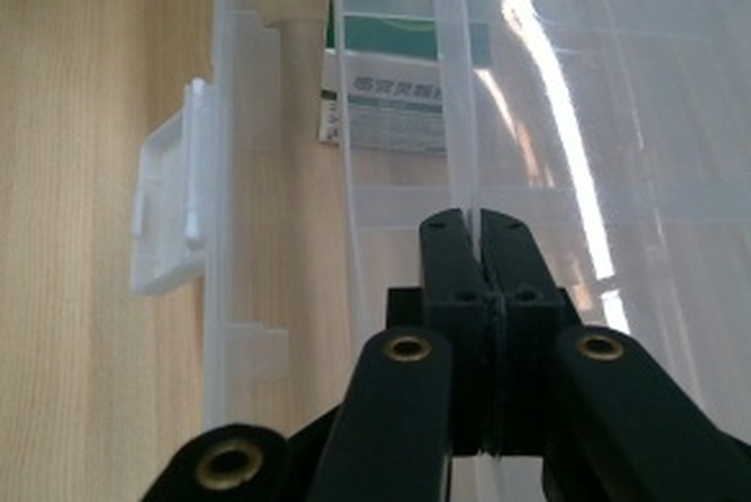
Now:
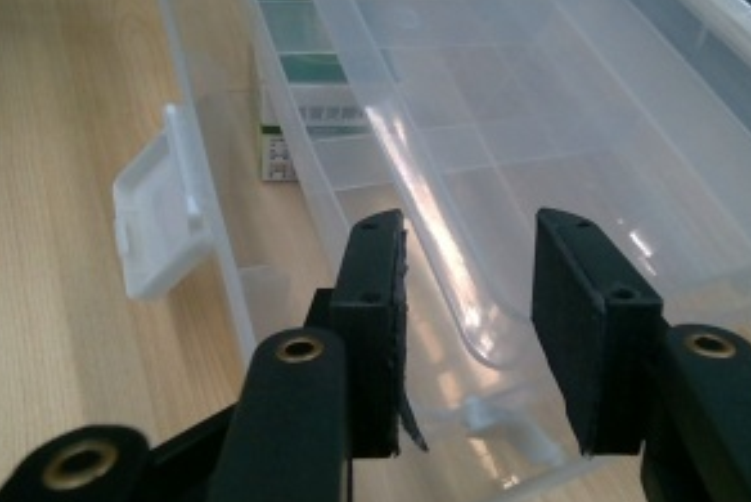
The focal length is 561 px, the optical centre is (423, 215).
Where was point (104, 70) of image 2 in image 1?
out of view
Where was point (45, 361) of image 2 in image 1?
[64, 312]
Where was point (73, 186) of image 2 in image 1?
[122, 116]
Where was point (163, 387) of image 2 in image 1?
[171, 363]
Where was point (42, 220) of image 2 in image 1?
[86, 151]
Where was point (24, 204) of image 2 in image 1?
[71, 130]
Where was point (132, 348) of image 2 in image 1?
[149, 314]
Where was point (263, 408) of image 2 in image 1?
on the gripper
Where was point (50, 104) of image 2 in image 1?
[115, 12]
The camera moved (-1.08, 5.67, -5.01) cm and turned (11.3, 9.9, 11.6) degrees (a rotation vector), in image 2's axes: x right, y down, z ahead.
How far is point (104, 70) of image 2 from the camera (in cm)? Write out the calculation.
In image 1: out of view, so can't triangulate
Depth ≈ 37.3 cm
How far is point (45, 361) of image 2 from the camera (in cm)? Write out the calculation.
In image 1: (64, 312)
Lens distortion: small
Without the rotation = (64, 312) rotated by (-11.3, -9.9, -11.6) degrees = (-80, 555)
Shift in y = 555 - 361 = 194 px
Pixels from centre = 555 - 215 = 340 px
Depth = (focal length * move down - pixels from centre * move ahead) / shift = (561 * 5.67 - 340 * (-5.01)) / 194 = (3180.87 - (-1703.4)) / 194 = 4884.27 / 194 = 25.2 cm
